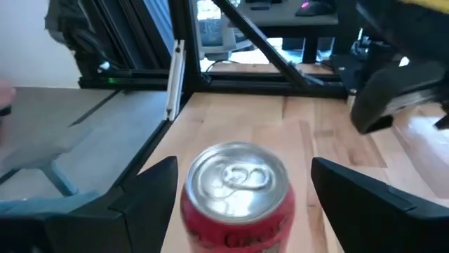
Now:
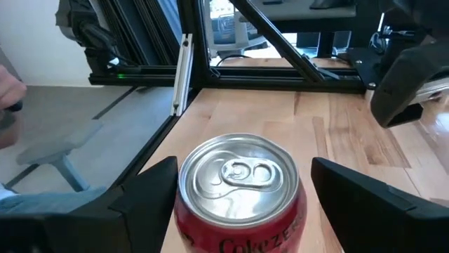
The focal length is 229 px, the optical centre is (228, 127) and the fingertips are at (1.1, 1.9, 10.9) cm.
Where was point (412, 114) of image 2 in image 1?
[384, 124]
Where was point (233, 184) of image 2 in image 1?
[232, 186]
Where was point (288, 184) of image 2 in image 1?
[280, 185]
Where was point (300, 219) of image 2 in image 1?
[290, 215]
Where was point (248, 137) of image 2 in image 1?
[243, 145]
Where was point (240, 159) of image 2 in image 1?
[238, 164]
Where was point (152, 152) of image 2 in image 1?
[147, 157]
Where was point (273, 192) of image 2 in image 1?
[267, 192]
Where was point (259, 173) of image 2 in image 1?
[255, 176]
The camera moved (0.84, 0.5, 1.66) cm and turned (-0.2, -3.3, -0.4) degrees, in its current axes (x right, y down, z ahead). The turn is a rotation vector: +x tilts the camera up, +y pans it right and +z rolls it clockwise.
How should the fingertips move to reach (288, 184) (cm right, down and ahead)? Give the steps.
Match in image 1: (280, 185)
Lens distortion: small
With the camera's turn undone = (280, 185) rotated by (0.2, 3.3, 0.4) degrees = (294, 185)
Parallax in x = 294 − 288 = 6 px, too small to triangulate
Depth ≈ 9.6 cm
Right of the camera = (x − centre x) × depth ÷ focal length = (288 − 228) × 9.6 ÷ 229 = 2.5 cm
Down from the camera = (y − centre y) × depth ÷ focal length = (184 − 127) × 9.6 ÷ 229 = 2.4 cm
From the fingertips = (right, down, depth) − fingertips = (2.5, 2.4, 9.6) − (1.1, 1.9, 10.9) = (1.4, 0.5, -1.3) cm
Would closing now pinch that exact spot? yes
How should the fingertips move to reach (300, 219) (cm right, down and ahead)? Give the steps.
Match in image 1: (290, 215)
Lens distortion: small
With the camera's turn undone = (290, 215) rotated by (0.2, 3.3, 0.4) degrees = (304, 216)
Parallax in x = 304 − 300 = 4 px, too small to triangulate
Depth ≈ 9.5 cm
Right of the camera = (x − centre x) × depth ÷ focal length = (300 − 228) × 9.5 ÷ 229 = 3.0 cm
Down from the camera = (y − centre y) × depth ÷ focal length = (219 − 127) × 9.5 ÷ 229 = 3.8 cm
From the fingertips = (right, down, depth) − fingertips = (3.0, 3.8, 9.5) − (1.1, 1.9, 10.9) = (1.9, 1.9, -1.4) cm
Would closing now pinch that exact spot? maybe
